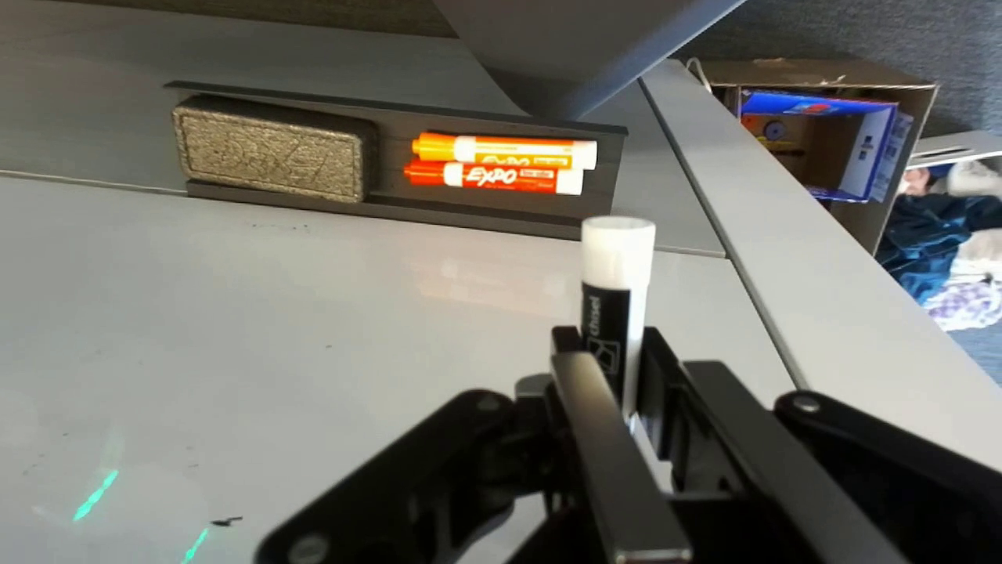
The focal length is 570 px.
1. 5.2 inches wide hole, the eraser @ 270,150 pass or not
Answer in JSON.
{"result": true}
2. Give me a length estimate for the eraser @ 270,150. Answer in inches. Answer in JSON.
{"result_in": 5.3}
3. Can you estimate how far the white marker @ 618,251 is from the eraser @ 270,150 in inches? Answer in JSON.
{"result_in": 12.4}
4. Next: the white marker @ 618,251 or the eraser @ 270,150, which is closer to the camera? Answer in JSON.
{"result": "white marker"}
